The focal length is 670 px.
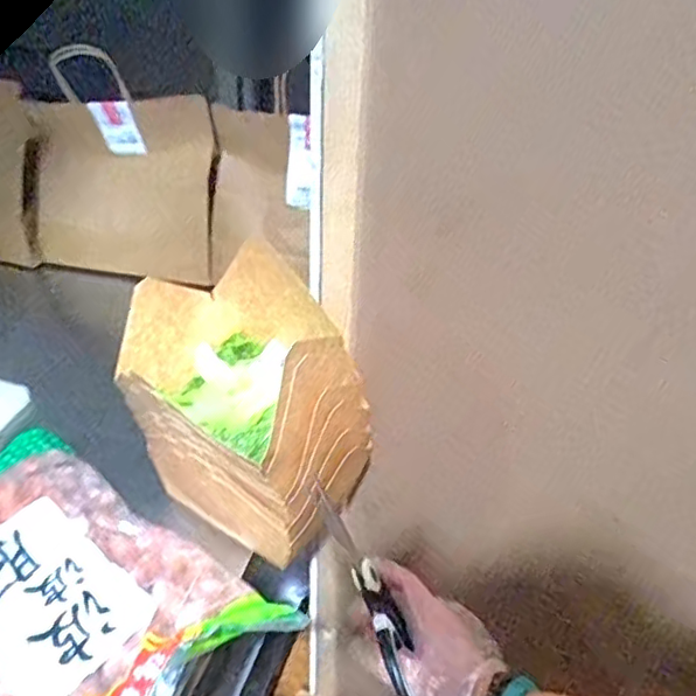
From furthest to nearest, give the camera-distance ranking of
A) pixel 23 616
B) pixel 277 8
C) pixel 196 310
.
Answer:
1. pixel 277 8
2. pixel 196 310
3. pixel 23 616

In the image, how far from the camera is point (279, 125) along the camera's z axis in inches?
36.47

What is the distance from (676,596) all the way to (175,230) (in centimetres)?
84.2

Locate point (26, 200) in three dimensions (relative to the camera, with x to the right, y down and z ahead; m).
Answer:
(-0.496, -0.228, 1.032)

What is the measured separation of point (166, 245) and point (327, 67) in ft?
2.024

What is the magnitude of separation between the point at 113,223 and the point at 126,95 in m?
0.204

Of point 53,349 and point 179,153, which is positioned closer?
point 179,153

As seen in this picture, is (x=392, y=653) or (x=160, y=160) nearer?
(x=392, y=653)

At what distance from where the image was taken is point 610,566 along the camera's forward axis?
2.583 feet

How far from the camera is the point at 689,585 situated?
75.8cm

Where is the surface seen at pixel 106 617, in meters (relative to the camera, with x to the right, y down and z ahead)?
(-0.194, 0.216, 0.538)

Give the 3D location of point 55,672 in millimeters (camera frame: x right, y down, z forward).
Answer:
(-220, 244, 504)

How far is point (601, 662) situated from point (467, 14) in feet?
2.484

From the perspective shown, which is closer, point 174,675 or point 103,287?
point 174,675

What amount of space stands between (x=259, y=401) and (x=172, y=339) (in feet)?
0.380

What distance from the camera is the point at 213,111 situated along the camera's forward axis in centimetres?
94.5

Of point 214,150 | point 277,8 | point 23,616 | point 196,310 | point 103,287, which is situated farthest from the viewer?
point 103,287

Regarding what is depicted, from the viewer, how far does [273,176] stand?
3.210 feet

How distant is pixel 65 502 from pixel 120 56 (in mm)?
614

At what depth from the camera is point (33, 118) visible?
0.982 metres

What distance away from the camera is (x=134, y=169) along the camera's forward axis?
1.006 meters

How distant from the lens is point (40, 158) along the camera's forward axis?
101.0 cm

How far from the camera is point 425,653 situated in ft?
1.513
